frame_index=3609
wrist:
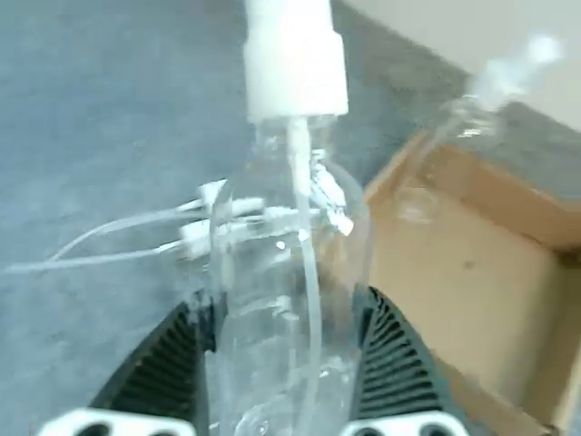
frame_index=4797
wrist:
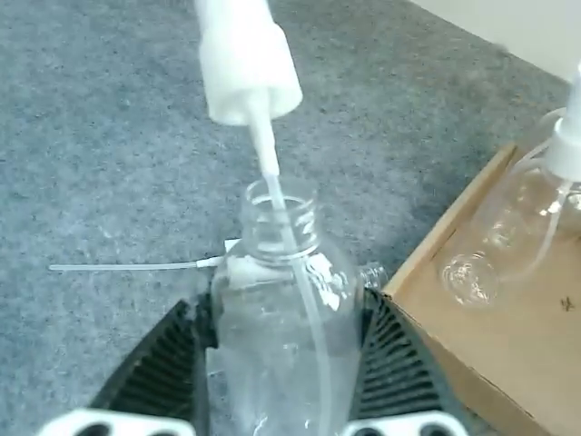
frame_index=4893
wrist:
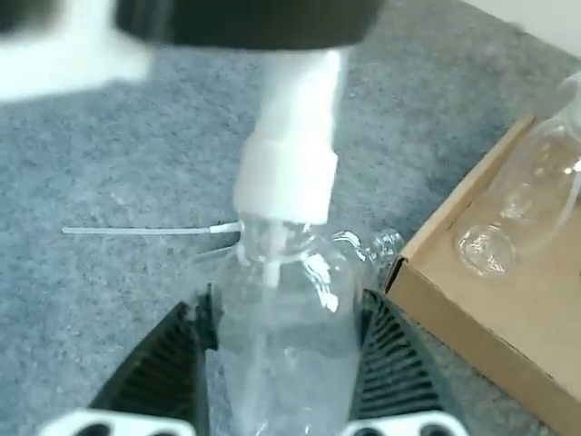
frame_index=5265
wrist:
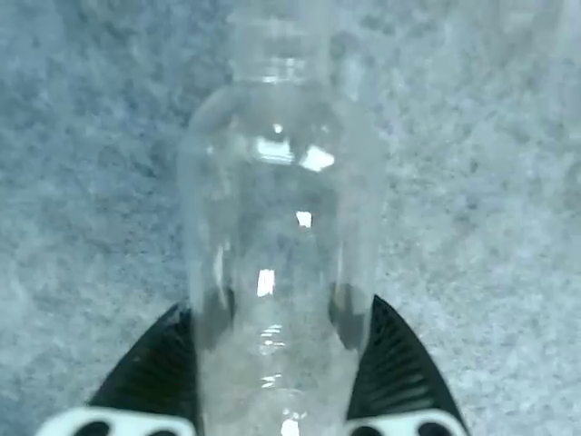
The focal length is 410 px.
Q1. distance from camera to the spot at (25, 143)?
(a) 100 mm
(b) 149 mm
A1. (a) 100 mm

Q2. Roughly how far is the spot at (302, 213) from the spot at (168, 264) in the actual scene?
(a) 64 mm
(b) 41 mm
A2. (b) 41 mm

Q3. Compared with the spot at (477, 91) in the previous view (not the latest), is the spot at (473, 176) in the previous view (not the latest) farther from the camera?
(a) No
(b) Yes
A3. (a) No

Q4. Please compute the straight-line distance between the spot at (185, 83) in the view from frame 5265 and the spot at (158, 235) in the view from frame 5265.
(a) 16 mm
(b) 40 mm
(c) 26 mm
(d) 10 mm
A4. (b) 40 mm

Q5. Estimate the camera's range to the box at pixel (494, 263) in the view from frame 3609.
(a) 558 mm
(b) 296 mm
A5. (b) 296 mm

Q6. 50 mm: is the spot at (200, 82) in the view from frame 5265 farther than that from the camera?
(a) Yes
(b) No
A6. (a) Yes

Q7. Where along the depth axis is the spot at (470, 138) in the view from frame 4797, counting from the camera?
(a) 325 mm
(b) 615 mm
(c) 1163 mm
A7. (a) 325 mm

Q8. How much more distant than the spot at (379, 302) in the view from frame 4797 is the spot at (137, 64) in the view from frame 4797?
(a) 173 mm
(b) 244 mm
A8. (b) 244 mm

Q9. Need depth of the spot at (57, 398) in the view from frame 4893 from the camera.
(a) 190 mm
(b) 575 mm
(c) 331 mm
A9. (a) 190 mm

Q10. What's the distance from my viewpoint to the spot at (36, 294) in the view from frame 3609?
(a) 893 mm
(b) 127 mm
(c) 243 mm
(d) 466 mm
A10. (c) 243 mm

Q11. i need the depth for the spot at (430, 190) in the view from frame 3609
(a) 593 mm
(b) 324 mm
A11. (b) 324 mm

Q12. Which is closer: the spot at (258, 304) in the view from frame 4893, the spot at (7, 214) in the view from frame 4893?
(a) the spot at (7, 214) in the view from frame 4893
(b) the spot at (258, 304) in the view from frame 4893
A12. (b) the spot at (258, 304) in the view from frame 4893

